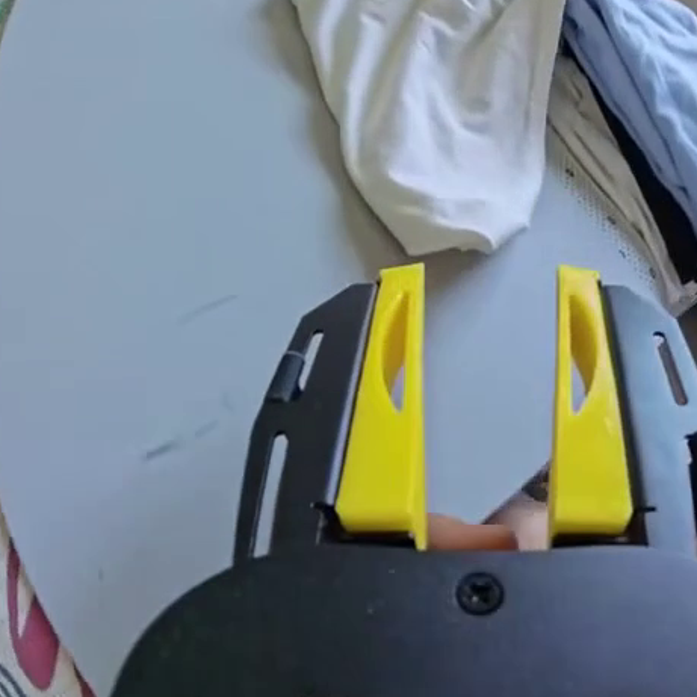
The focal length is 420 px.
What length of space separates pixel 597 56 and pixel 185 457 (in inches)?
19.82

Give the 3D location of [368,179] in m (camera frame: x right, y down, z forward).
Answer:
(0.010, -0.115, 0.279)

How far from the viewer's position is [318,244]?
0.264 m

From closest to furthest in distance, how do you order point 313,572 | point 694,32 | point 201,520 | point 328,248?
1. point 313,572
2. point 201,520
3. point 328,248
4. point 694,32

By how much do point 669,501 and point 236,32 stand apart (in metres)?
0.449

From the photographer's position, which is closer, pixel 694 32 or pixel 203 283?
pixel 203 283

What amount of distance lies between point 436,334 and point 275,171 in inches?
6.11

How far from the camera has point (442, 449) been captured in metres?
0.222

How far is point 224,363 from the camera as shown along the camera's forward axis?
0.751 feet

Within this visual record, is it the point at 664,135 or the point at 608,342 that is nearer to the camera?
the point at 608,342

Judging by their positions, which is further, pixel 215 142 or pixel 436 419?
pixel 215 142

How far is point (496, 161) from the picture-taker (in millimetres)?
299

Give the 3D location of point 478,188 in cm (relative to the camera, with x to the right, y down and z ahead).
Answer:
(9.1, -11.6, 28.4)

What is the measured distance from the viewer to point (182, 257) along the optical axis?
24.6cm

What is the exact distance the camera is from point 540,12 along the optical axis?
303 mm

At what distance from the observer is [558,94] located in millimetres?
377

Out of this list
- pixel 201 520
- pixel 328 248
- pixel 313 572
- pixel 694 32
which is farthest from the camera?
pixel 694 32

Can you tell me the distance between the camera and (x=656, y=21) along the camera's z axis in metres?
0.309

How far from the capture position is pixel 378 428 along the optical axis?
0.081m

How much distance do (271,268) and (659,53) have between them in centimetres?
45.5

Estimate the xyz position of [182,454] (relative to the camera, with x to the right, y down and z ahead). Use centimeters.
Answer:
(-8.3, 5.3, 20.9)

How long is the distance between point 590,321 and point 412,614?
0.232ft

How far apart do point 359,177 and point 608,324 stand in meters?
0.235
